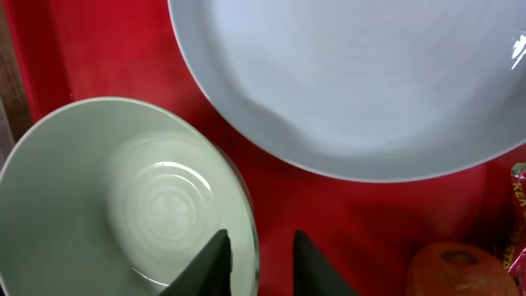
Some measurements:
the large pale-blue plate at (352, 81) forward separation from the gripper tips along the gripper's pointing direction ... 6.0 centimetres
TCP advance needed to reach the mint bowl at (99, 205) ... 4.8 centimetres
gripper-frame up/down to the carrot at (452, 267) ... Down 1.4 centimetres
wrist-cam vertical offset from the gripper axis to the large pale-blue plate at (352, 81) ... Up 4.5 centimetres
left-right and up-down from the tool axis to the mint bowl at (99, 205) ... Left 9.2 centimetres; down 2.2 centimetres
